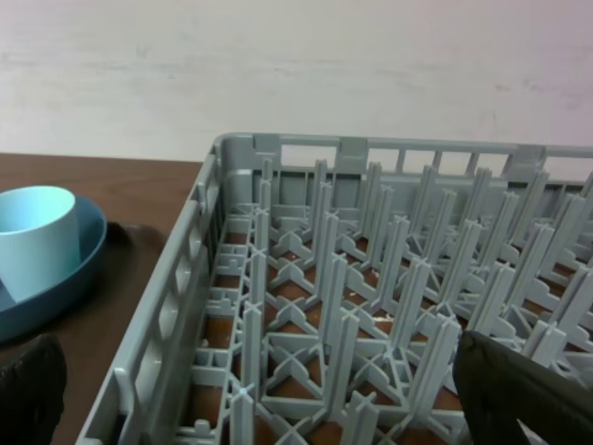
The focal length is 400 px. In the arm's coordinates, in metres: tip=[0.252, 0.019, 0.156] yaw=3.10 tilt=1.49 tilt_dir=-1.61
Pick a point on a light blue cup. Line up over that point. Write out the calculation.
Light blue cup: pixel (36, 260)
Spot straight below the gripper: below the picture
Error right in the picture: about -0.162 m
Error up in the picture: about 0.178 m
Picture right, in the arm's axes = (cos(yaw), sin(yaw)) = (cos(3.10), sin(3.10)) = (-0.999, 0.042)
Picture up, in the arm's axes = (-sin(yaw), cos(yaw)) = (-0.042, -0.999)
Move = error right * picture right + error up * picture up = -0.162 * (-0.999, 0.042) + 0.178 * (-0.042, -0.999) = (0.154, -0.185) m
Target = tip + move = (0.252, 0.019) + (0.154, -0.185) = (0.406, -0.166) m
Length of the move = sqrt(0.154^2 + (-0.185)^2) = 0.241 m
Lined up to begin with (within 0.02 m)? 0.241 >= 0.02, so no
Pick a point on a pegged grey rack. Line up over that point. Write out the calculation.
Pegged grey rack: pixel (335, 263)
Spot straight below the gripper: below the picture
Error right in the picture: about 0.054 m
Error up in the picture: about 0.150 m
Picture right, in the arm's axes = (cos(yaw), sin(yaw)) = (cos(3.10), sin(3.10)) = (-0.999, 0.042)
Picture up, in the arm's axes = (-sin(yaw), cos(yaw)) = (-0.042, -0.999)
Move = error right * picture right + error up * picture up = 0.054 * (-0.999, 0.042) + 0.150 * (-0.042, -0.999) = (-0.060, -0.148) m
Target = tip + move = (0.252, 0.019) + (-0.060, -0.148) = (0.192, -0.129) m
Length of the move = sqrt((-0.060)^2 + (-0.148)^2) = 0.160 m
Lined up to begin with (within 0.02 m)? 0.160 >= 0.02, so no
